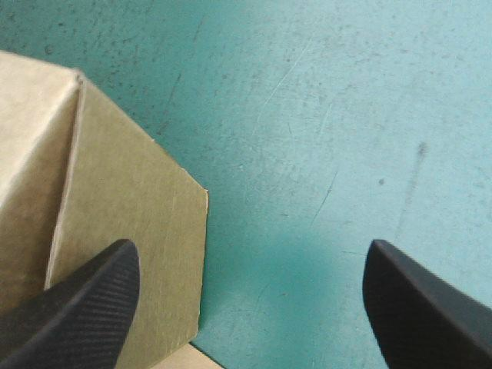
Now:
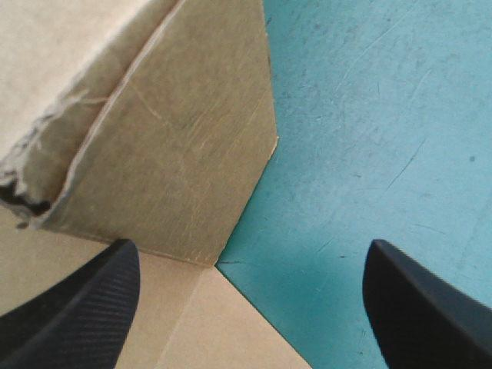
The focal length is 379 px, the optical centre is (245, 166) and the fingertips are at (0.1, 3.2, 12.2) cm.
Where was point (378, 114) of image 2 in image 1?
[293, 153]
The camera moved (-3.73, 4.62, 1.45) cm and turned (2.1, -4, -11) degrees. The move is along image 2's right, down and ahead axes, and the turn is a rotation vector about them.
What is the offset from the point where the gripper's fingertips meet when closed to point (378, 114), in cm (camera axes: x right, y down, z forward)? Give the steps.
Match in image 1: (293, 153)
Lens distortion: small
Without the rotation = (293, 153) rotated by (-2.1, 4, 11) degrees = (320, 179)
Disparity in y = 179 − 114 = 65 px
Pixels from centre = 179 − 166 = 13 px
Depth = (focal length × move down − pixels from centre × move ahead) / disparity = (379 × 4.62 − 13 × 1.45) / 65 = (1750.98 − 18.85) / 65 = 1732.13 / 65 = 26.6 cm
Right of the camera = (x − centre x) × depth / focal length = (378 − 245) × 26.6 / 379 = 9.3 cm
Down from the camera = (y − centre y) × depth / focal length = (114 − 166) × 26.6 / 379 = -3.6 cm
Offset = (right, down, depth) − fingertips = (9.3, -3.6, 26.6) − (0.1, 3.2, 12.2) = (9.2, -6.8, 14.4) cm
Would closing now pinch that exact spot? no
